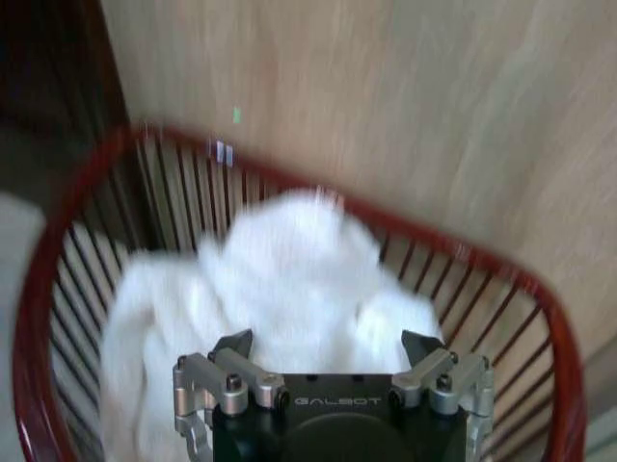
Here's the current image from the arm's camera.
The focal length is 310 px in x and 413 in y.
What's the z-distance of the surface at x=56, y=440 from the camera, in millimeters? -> approx. 146 mm
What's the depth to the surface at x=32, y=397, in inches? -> approx. 6.0 in
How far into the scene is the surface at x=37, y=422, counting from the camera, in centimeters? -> approx. 14.8 cm
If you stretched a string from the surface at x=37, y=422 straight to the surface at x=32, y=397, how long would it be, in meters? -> approx. 0.011 m
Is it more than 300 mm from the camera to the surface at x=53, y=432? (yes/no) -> no
